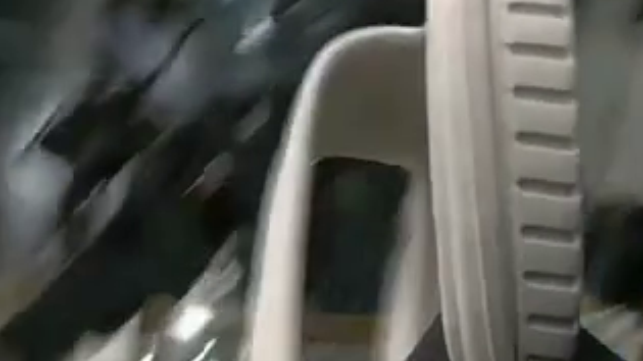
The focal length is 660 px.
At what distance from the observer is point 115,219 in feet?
1.051

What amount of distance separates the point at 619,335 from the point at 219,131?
1.136ft

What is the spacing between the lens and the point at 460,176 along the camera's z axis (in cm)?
7.5

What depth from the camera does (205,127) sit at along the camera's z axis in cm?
33.1

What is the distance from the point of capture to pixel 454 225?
0.250ft

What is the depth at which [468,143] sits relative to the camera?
0.075m

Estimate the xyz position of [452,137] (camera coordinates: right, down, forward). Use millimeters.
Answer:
(15, -5, 76)

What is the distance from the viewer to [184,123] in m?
0.334

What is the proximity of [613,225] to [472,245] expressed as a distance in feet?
1.441

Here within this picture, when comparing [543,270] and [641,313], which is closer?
[543,270]

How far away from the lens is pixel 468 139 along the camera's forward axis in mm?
75

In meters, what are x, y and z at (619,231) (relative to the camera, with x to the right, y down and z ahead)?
(0.221, 0.037, 0.462)

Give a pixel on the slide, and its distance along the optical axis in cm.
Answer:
[497,162], 7.5 cm

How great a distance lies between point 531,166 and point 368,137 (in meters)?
0.077

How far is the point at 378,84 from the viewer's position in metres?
0.142

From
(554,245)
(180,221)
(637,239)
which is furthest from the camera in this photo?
(637,239)

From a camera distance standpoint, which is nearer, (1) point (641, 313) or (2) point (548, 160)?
(2) point (548, 160)
